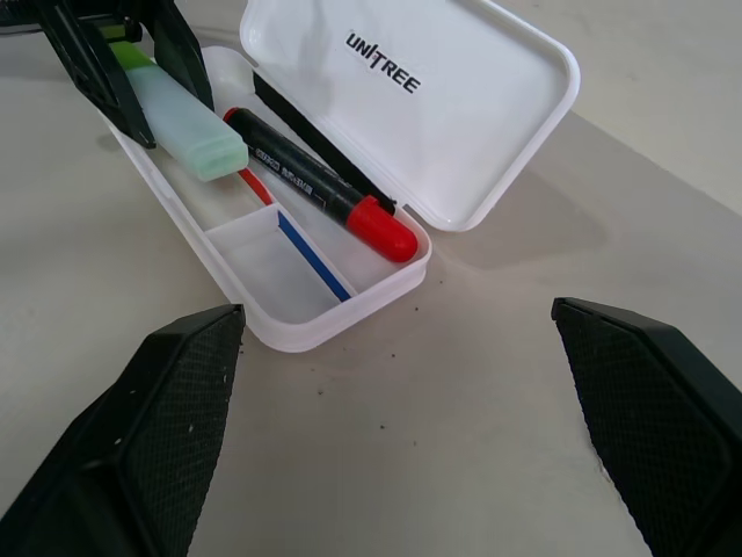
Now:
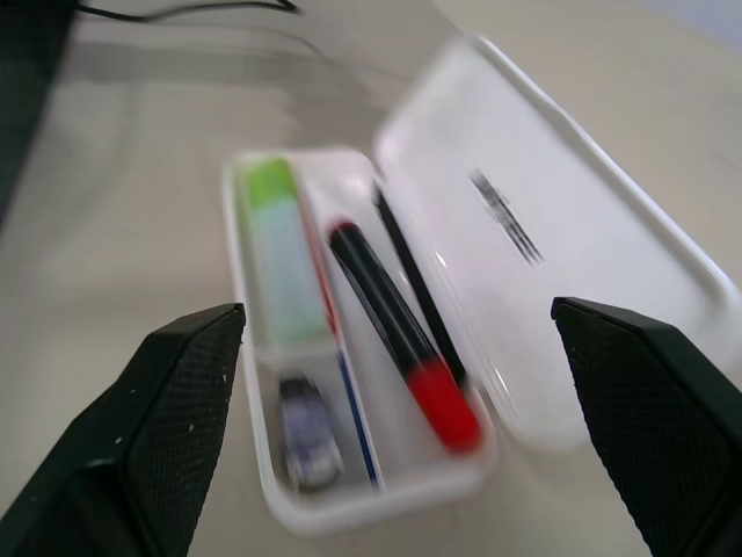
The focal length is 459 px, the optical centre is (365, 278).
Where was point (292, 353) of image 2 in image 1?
[235, 227]
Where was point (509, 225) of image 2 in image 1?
[393, 64]
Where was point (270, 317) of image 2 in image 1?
[203, 203]
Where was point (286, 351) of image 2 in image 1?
[229, 226]
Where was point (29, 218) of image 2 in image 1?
out of view
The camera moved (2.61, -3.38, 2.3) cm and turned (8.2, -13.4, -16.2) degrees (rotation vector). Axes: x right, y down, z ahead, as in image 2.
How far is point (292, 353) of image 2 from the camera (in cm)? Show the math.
Match in image 1: (235, 227)
Lens distortion: small
Without the rotation = (235, 227) rotated by (-8.2, 13.4, 16.2) degrees = (354, 275)
Disparity in y = 275 - 353 = -78 px
Pixels from centre = 275 - 278 = -3 px
Depth = (focal length * move down - pixels from centre * move ahead) / disparity = (459 * (-3.38) - (-3) * 2.3) / (-78) = (-1551.42 - (-6.9)) / (-78) = -1544.52 / (-78) = 19.8 cm
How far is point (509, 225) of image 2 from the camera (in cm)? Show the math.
Match in image 1: (393, 64)
Lens distortion: small
Without the rotation = (393, 64) rotated by (-8.2, 13.4, 16.2) degrees = (550, 161)
Disparity in y = 161 - 225 = -64 px
Pixels from centre = 161 - 278 = -117 px
Depth = (focal length * move down - pixels from centre * move ahead) / disparity = (459 * (-3.38) - (-117) * 2.3) / (-64) = (-1551.42 - (-269.1)) / (-64) = -1282.32 / (-64) = 20.0 cm
